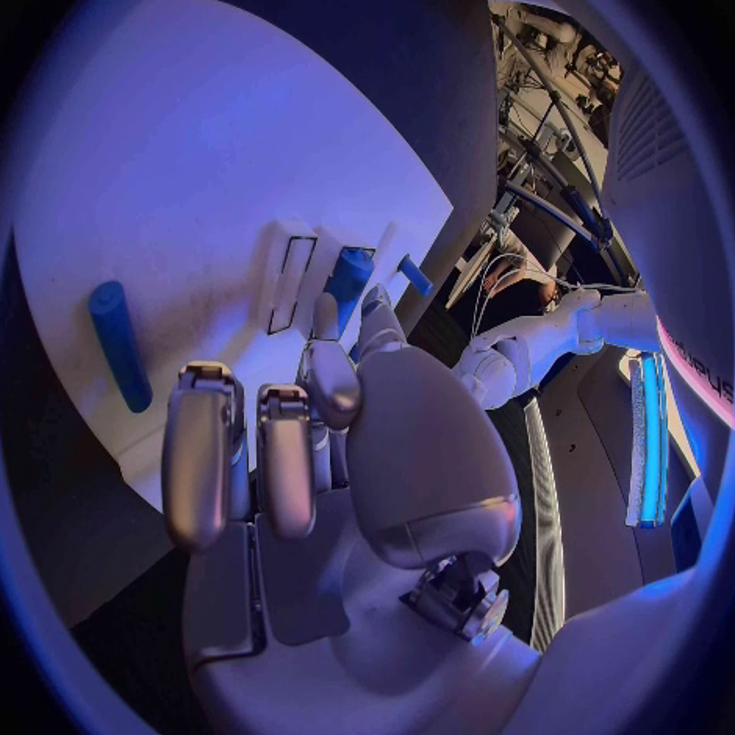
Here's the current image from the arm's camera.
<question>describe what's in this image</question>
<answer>A metallic robot hand reaches over a white surface holding several blue cylindrical pieces and a white block with a dark rectangular outline, with a white robot arm and cluttered equipment in the background.</answer>
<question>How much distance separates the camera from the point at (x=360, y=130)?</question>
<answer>84 mm.</answer>
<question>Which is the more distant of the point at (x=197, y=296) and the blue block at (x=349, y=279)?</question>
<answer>The blue block at (x=349, y=279).</answer>
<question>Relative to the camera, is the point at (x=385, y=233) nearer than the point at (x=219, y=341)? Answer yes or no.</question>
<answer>No.</answer>
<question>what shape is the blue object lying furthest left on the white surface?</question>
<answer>a long cylinder</answer>
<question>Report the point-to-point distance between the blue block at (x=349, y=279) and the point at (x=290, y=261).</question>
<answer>38 mm.</answer>
